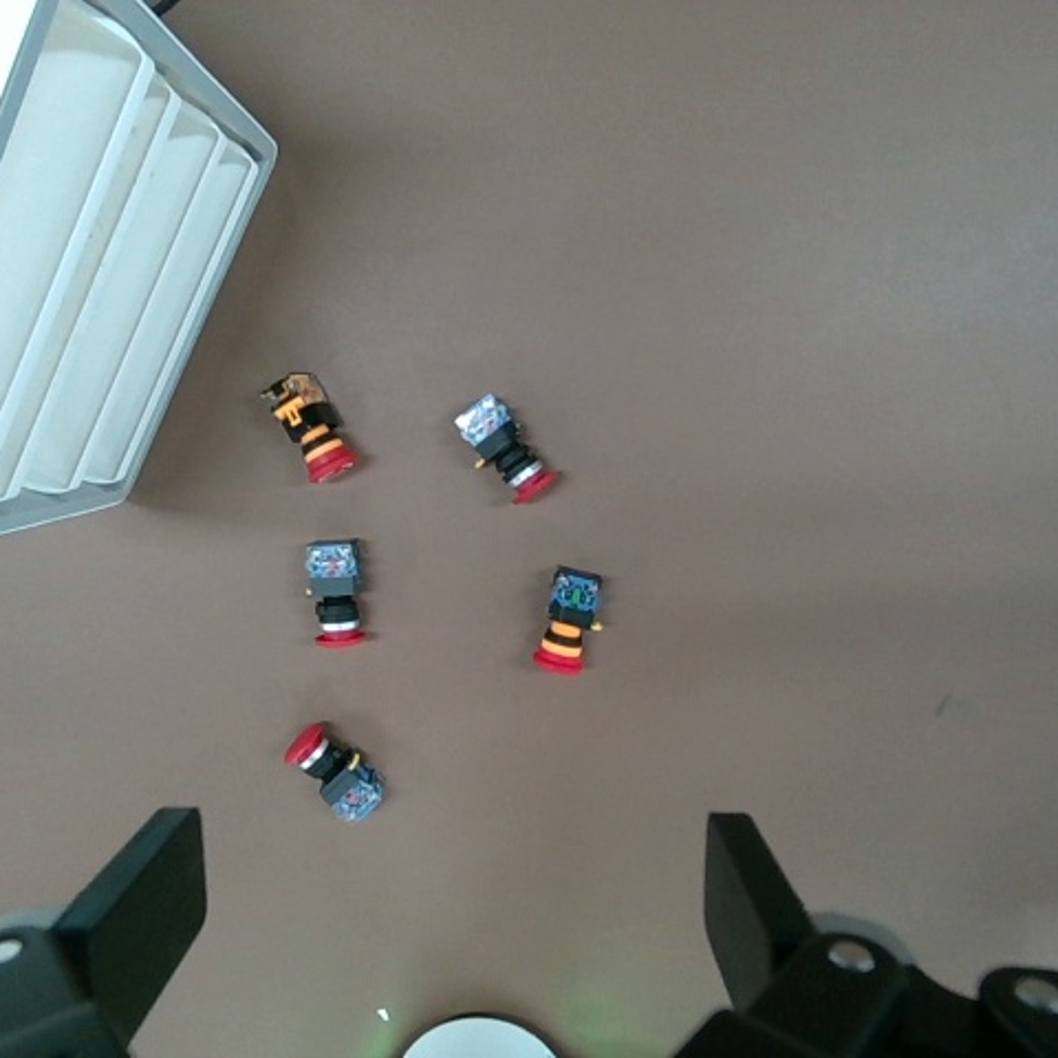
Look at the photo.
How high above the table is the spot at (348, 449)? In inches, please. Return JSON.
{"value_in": 0.7}
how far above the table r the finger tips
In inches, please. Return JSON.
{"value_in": 19.3}
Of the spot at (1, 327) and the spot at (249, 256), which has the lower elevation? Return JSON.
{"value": "spot at (249, 256)"}
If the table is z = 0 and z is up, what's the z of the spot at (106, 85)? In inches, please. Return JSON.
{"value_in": 8.7}
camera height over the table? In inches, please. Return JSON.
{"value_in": 25.3}
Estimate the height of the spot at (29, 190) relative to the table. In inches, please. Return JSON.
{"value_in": 9.7}
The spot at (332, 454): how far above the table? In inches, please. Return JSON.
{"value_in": 0.9}
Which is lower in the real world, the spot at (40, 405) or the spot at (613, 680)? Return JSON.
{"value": "spot at (613, 680)"}
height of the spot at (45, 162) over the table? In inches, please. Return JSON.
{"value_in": 9.5}
